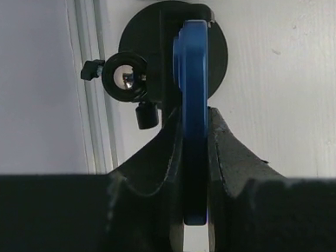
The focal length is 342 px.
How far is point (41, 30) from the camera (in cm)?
37.9
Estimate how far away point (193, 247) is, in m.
0.384
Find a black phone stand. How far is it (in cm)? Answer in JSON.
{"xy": [147, 30], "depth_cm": 35.0}
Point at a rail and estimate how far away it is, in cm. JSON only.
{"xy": [91, 114], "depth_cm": 38.9}
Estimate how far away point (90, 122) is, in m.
0.391
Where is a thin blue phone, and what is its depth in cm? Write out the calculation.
Pixel: (193, 62)
Opposite edges: (190, 20), (190, 225)
Size in the image = 225 - 20 = 205 px
Actual size: about 6.7 cm
Distance from the camera = focal length * actual size / size in the image = 342 * 6.7 / 205 = 11.2 cm
